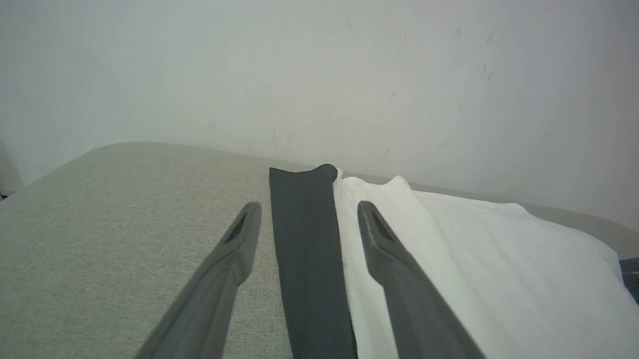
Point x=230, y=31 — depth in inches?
Its depth is about 18.2 in.

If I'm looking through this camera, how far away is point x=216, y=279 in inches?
Depth: 2.6 in.

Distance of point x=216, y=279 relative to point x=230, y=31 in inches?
Straight line: 20.3 in.

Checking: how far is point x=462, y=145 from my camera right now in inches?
It's about 22.2 in away.

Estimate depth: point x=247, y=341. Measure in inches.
Somewhere near 6.6 in.

